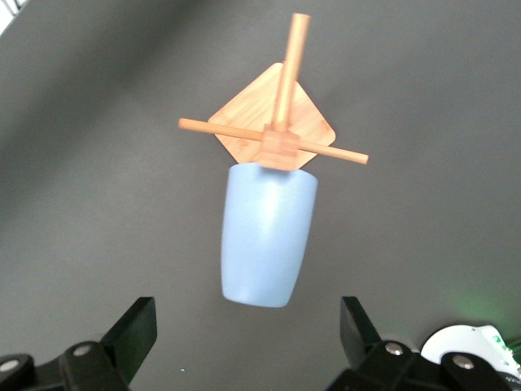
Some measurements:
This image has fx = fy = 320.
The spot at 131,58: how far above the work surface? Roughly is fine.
0 inches.
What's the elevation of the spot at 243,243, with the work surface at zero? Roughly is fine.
13 inches.
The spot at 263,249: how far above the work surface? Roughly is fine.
14 inches.
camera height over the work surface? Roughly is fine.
22 inches.
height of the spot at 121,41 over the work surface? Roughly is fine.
0 inches.
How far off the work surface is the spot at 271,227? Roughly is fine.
13 inches.
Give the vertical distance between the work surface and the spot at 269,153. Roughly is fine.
14 inches.
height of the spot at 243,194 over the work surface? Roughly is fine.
13 inches.
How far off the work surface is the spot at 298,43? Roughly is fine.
14 inches.
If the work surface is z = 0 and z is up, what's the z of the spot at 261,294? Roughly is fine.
14 inches.
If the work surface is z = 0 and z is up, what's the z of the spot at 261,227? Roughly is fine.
13 inches.
